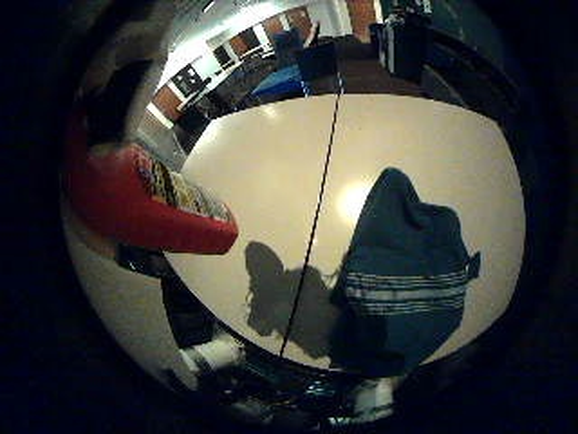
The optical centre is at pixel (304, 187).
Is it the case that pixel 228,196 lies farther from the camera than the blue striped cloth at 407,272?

yes

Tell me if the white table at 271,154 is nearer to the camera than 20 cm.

no

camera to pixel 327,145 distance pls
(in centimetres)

Looks like 37.6 cm.

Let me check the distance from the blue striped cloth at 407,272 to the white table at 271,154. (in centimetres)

roughly 45.5 cm

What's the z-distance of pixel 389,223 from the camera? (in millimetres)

The camera is 220 mm from pixel 389,223.

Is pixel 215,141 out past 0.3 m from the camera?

yes

